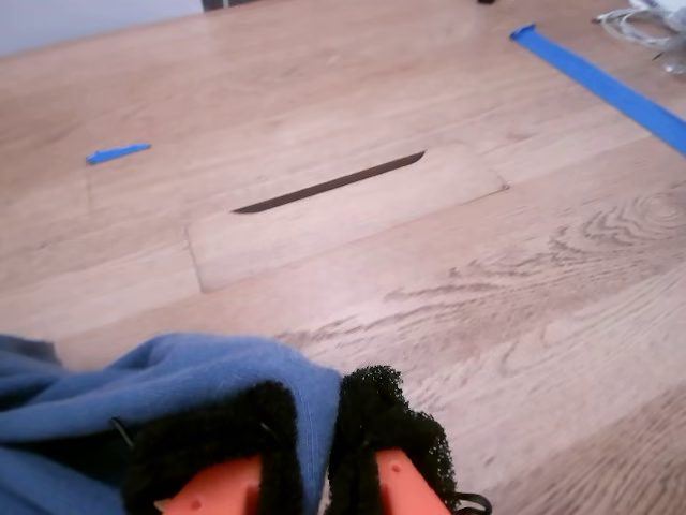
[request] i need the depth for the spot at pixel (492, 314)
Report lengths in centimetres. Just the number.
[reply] 28.8
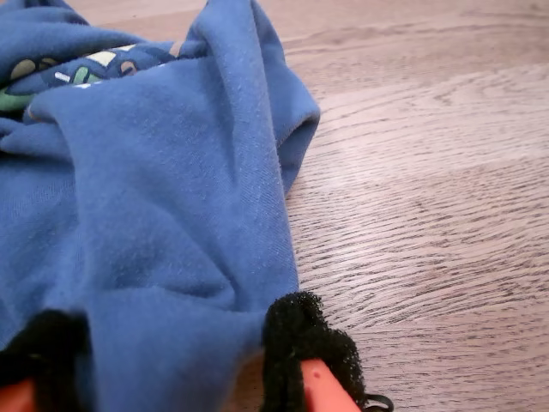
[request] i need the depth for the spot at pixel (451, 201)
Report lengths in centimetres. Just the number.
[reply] 14.9
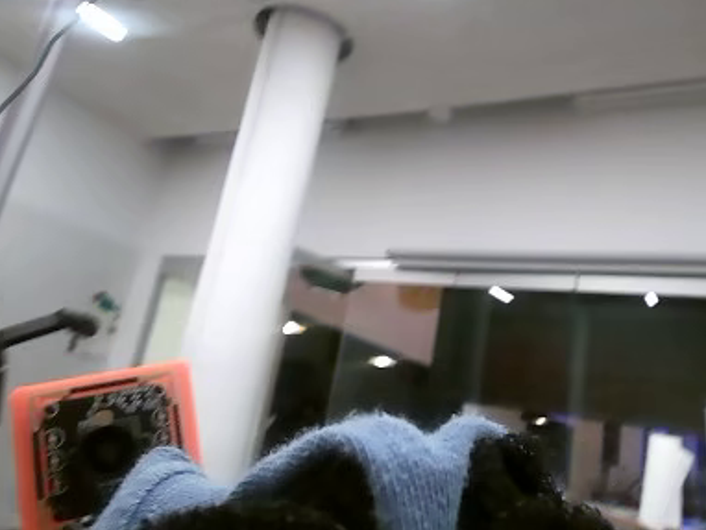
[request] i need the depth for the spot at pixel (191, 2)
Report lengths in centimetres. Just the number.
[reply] 317.8
